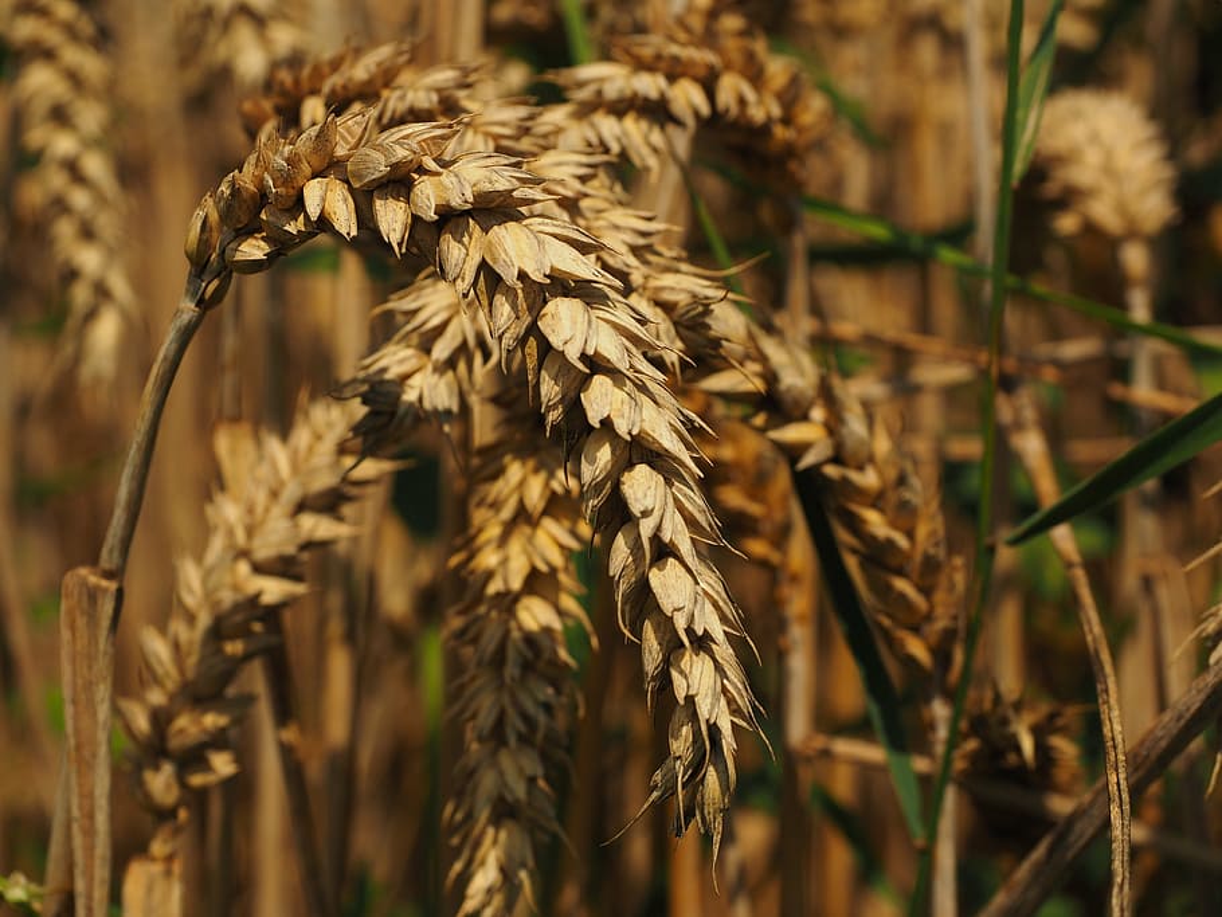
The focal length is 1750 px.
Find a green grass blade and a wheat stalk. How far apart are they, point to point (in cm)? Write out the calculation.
Green grass blade: at (864, 659), depth ≈ 23.7 cm
Wheat stalk: at (234, 607), depth ≈ 23.1 cm
Offset in the image plane ≈ 8.4 cm
Depth offset = 23.7 - 23.1 = 0.6 cm
Distance = sqrt(offset in the image plane^2 + depth offset^2) = sqrt(8.4^2 + 0.6^2) = 8.4 cm
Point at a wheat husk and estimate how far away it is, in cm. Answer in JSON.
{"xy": [559, 380], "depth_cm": 18.1}
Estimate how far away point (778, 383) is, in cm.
22.6
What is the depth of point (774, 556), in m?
0.267
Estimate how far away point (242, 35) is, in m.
0.311
